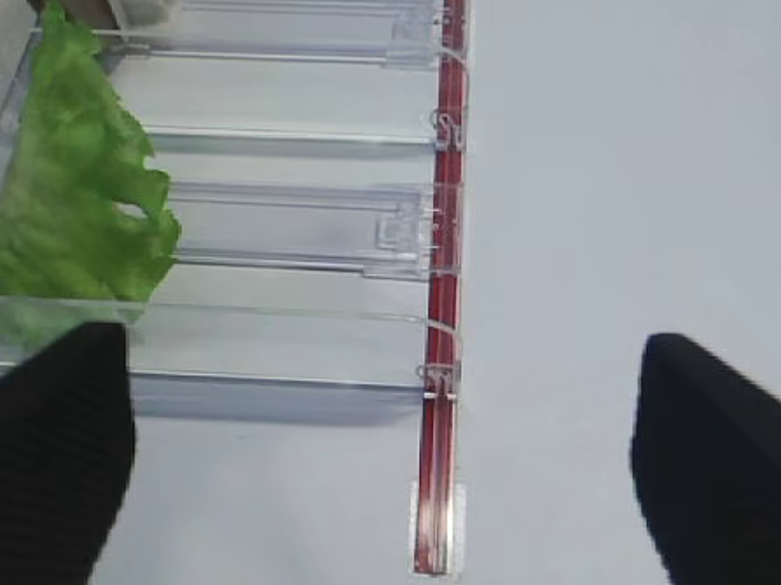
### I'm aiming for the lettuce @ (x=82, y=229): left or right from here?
left

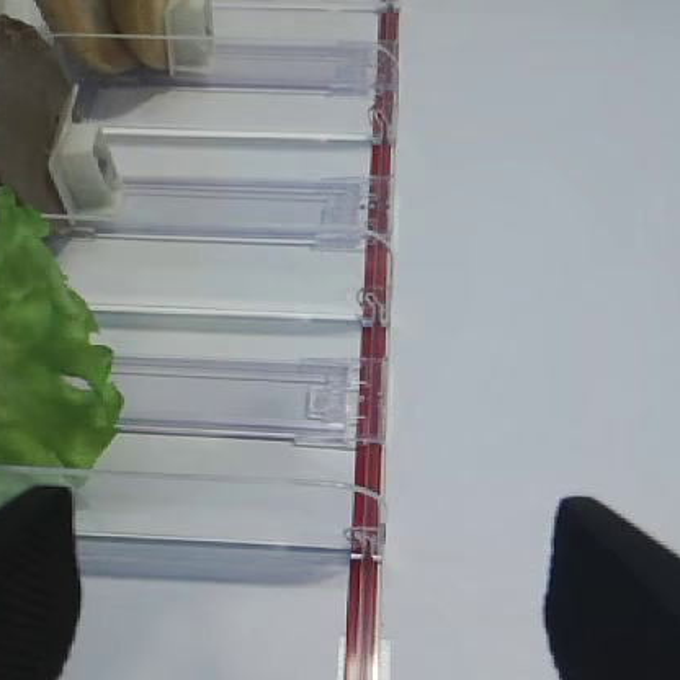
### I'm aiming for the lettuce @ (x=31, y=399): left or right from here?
left

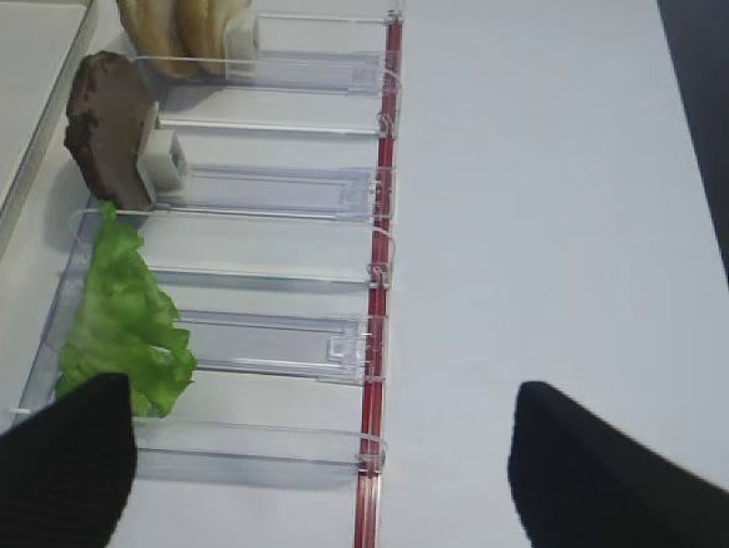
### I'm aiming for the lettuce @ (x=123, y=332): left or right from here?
left

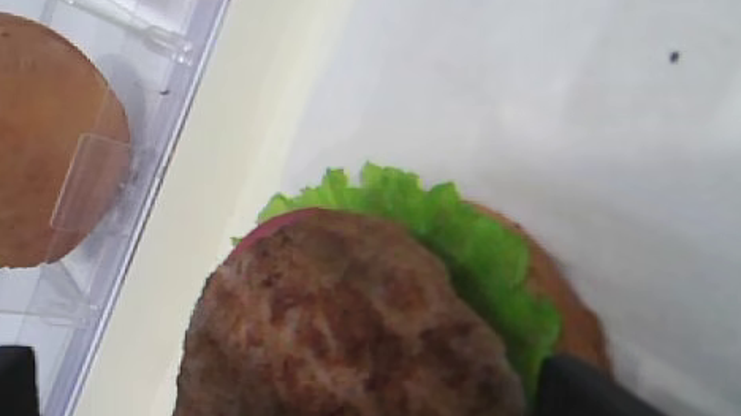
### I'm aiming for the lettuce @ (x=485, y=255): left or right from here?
right

